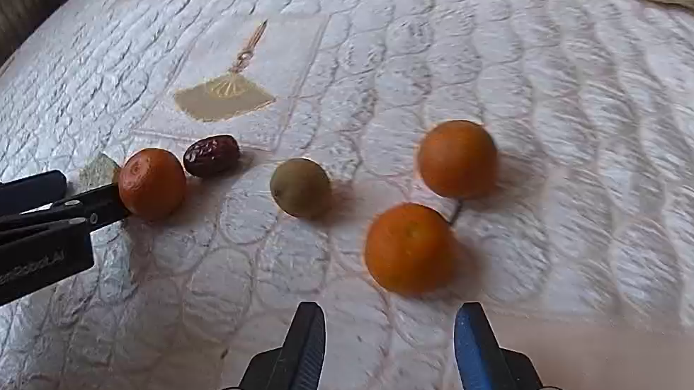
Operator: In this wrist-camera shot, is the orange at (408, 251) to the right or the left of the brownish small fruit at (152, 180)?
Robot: Right.
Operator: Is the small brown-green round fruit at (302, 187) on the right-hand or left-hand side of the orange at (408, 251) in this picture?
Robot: Left.
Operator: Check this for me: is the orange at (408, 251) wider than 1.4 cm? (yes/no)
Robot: Yes.
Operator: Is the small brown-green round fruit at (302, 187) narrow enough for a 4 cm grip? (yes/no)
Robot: Yes.
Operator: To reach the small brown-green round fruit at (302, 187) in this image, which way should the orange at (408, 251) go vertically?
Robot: Up.
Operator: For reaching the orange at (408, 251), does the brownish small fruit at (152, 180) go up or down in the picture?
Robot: Down.
